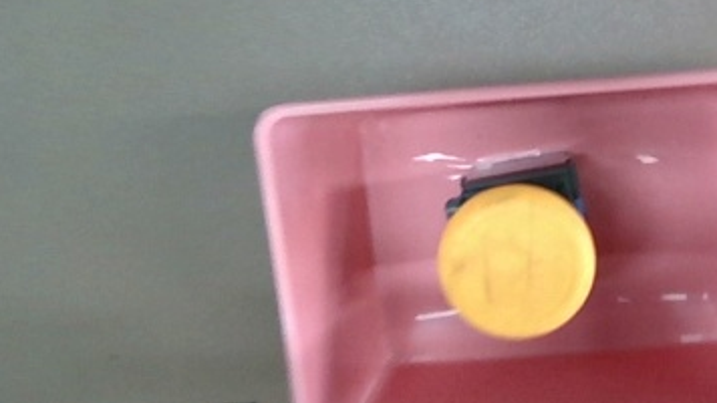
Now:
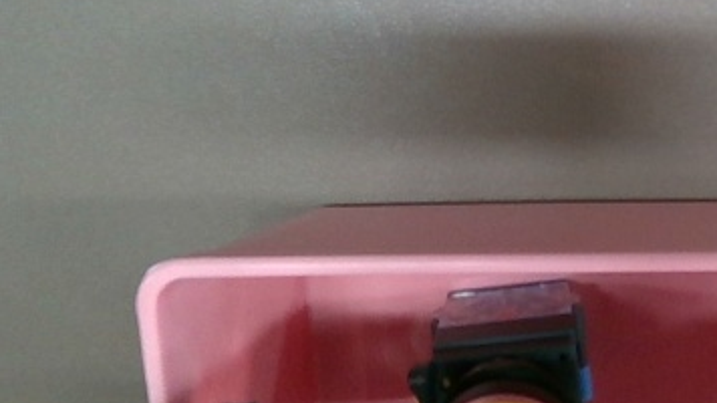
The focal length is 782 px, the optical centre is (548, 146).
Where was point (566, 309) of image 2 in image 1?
[562, 160]
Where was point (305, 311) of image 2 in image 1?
[363, 189]
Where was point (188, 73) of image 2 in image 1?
[264, 11]
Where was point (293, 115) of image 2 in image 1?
[345, 38]
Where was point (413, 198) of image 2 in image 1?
hidden
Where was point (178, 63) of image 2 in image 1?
[257, 4]
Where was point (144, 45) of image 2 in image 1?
out of view
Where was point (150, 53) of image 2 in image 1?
out of view
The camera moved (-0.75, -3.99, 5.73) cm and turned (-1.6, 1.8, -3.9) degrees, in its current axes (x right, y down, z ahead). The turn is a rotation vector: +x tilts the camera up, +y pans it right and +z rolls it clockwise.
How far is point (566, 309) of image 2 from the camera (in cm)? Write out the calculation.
In image 1: (562, 160)
Lens distortion: small
With the camera's turn undone = (562, 160) rotated by (1.6, -1.8, 3.9) degrees = (537, 138)
Disparity in y = 138 − 309 = -171 px
Pixels from centre = 138 − 146 = -8 px
Depth = (focal length × move down − pixels from centre × move ahead) ÷ disparity = (782 × (-3.99) − (-8) × 5.73) ÷ (-171) = (-3120.18 − (-45.84)) ÷ (-171) = -3074.34 ÷ (-171) = 18.0 cm
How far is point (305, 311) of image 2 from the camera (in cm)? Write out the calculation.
In image 1: (363, 189)
Lens distortion: small
With the camera's turn undone = (363, 189) rotated by (1.6, -1.8, 3.9) degrees = (335, 154)
Disparity in y = 154 − 311 = -157 px
Pixels from centre = 154 − 146 = 8 px
Depth = (focal length × move down − pixels from centre × move ahead) ÷ disparity = (782 × (-3.99) − 8 × 5.73) ÷ (-157) = (-3120.18 − 45.84) ÷ (-157) = -3166.02 ÷ (-157) = 20.2 cm
